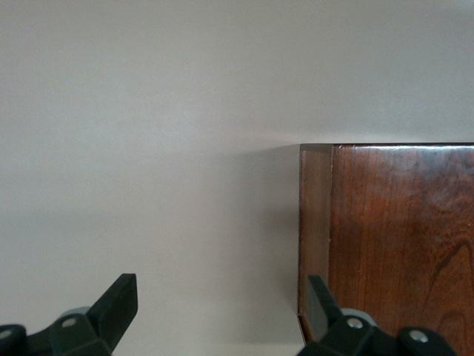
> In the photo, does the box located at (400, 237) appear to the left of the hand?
Nope.
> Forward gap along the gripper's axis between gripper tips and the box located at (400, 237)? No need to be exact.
17 cm.
